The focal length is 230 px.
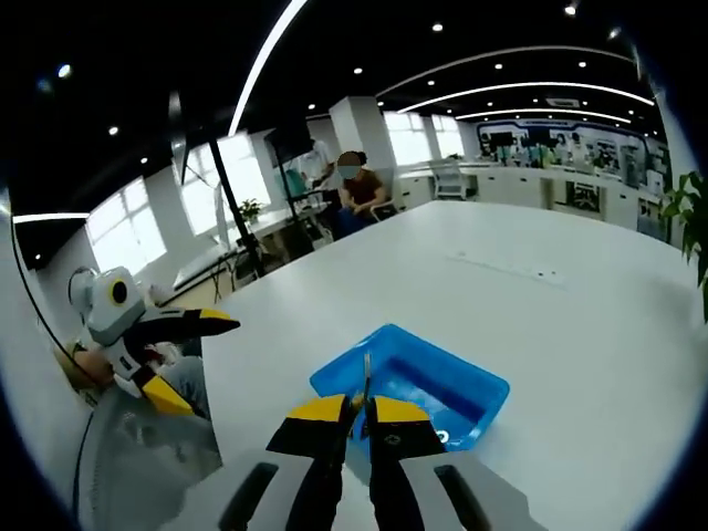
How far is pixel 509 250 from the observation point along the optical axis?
479 mm

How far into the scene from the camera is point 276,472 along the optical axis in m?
0.04

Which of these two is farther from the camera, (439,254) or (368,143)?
(368,143)

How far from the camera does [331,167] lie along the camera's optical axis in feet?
8.28

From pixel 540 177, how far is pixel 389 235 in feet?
7.03

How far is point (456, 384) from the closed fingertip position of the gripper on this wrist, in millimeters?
140

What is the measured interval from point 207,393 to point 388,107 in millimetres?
5891

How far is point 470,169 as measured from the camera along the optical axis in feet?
8.59

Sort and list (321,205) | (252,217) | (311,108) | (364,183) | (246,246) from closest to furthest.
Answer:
1. (246,246)
2. (364,183)
3. (321,205)
4. (252,217)
5. (311,108)

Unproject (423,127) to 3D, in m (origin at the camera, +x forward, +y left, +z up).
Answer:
(4.940, -1.716, 4.053)

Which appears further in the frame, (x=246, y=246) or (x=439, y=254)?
(x=246, y=246)

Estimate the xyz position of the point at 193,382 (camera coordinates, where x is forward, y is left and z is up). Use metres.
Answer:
(0.569, 0.531, -0.320)

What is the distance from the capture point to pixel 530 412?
16.6 cm

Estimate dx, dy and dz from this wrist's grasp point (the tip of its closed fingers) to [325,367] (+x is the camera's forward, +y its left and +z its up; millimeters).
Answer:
(118, 39, -31)

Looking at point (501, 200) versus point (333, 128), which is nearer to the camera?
point (501, 200)

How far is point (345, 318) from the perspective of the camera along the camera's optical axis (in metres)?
0.41

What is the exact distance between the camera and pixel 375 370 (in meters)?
0.28

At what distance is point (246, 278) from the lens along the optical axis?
216.1 cm

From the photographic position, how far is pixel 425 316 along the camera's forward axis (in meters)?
0.36

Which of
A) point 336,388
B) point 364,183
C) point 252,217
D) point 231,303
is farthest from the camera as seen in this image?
point 252,217

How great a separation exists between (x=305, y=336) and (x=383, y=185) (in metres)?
2.08

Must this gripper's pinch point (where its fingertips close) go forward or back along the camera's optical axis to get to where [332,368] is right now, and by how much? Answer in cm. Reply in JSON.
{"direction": "forward", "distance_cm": 12.0}

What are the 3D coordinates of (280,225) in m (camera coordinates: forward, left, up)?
(2.056, 0.717, 0.543)

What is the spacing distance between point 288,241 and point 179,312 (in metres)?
2.64

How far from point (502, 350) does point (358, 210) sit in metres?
2.00

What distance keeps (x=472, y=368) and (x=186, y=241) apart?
15.292 ft

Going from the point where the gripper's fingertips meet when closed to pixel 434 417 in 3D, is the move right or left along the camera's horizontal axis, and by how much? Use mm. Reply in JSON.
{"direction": "right", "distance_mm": 75}
